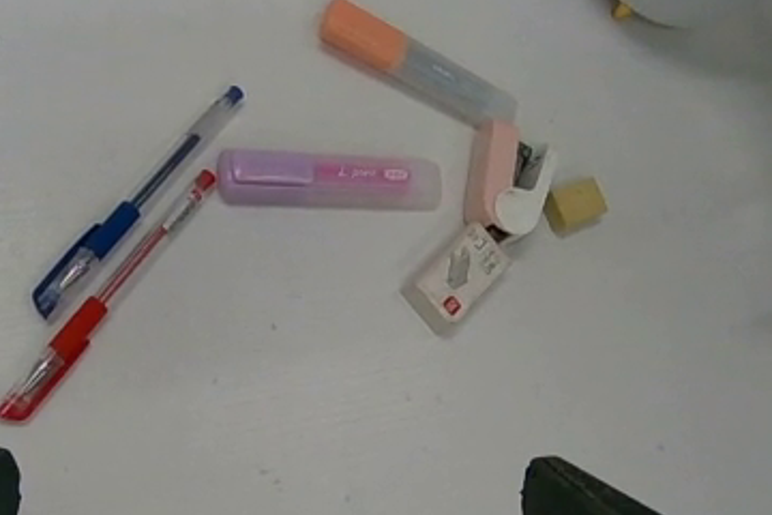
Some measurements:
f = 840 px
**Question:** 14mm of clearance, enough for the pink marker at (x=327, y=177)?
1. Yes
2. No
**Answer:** 2

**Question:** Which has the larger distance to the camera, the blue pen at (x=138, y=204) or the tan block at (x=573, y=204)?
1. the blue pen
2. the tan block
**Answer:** 2

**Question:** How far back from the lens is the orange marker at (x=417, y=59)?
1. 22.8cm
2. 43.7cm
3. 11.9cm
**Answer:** 2

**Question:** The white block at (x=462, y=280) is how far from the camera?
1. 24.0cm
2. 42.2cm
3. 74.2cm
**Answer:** 2

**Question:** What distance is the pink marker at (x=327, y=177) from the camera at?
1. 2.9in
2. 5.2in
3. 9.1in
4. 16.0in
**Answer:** 4

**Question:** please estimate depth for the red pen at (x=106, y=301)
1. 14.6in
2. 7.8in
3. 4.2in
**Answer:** 1

